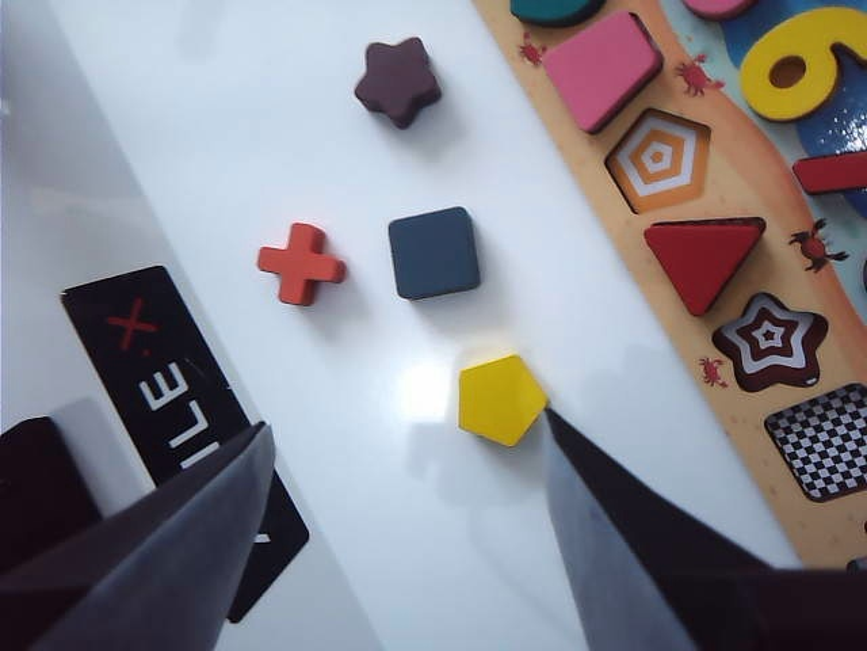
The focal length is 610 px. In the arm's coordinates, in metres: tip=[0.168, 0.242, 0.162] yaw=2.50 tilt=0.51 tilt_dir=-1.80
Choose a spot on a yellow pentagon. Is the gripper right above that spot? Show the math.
Yellow pentagon: pixel (504, 399)
Where the gripper would land: (466, 401)
Gap right in the picture ≈ 0.015 m
Gap up in the picture ≈ 0.002 m
Picture right, in the arm's axes = (cos(yaw), sin(yaw)) = (cos(2.50), sin(2.50)) = (-0.801, 0.598)
Picture up, in the arm's axes = (-sin(yaw), cos(yaw)) = (-0.598, -0.801)
Move = gap right × picture right + gap up × picture up = 0.015 × (-0.801, 0.598) + 0.002 × (-0.598, -0.801) = (-0.013, 0.007) m
New position = tip + move = (0.168, 0.242) + (-0.013, 0.007) = (0.155, 0.249) m
Distance to move = √((-0.013)² + 0.007²) = 0.015 m
Lined up (within 0.02 m)? 0.015 < 0.02, so yes
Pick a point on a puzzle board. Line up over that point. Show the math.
Puzzle board: pixel (748, 182)
Where the gripper would land: (466, 401)
Gap right in the picture ≈ 0.091 m
Gap up in the picture ≈ 0.083 m
Picture right, in the arm's axes = (cos(yaw), sin(yaw)) = (cos(2.50), sin(2.50)) = (-0.801, 0.598)
Picture up, in the arm's axes = (-sin(yaw), cos(yaw)) = (-0.598, -0.801)
Move = gap right × picture right + gap up × picture up = 0.091 × (-0.801, 0.598) + 0.083 × (-0.598, -0.801) = (-0.123, -0.012) m
New position = tip + move = (0.168, 0.242) + (-0.123, -0.012) = (0.045, 0.230) m
Distance to move = √((-0.123)² + (-0.012)²) = 0.124 m
Lined up before moving (within 0.02 m)? 0.124 ≥ 0.02, so no
